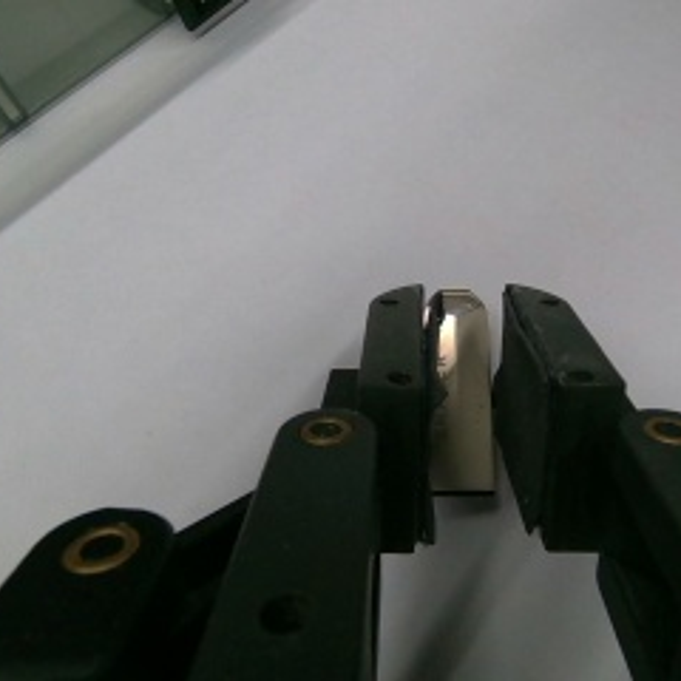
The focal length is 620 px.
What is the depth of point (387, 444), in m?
0.077
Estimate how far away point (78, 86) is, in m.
0.148
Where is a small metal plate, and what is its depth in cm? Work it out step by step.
Location: (461, 424)
Edges: (462, 290), (462, 492)
Span in pixels = 492 - 290 = 202 px
True span: about 3.3 cm
Distance from the camera = focal length * true span / span in pixels = 620 * 3.3 / 202 = 10.1 cm
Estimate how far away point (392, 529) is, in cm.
7.8
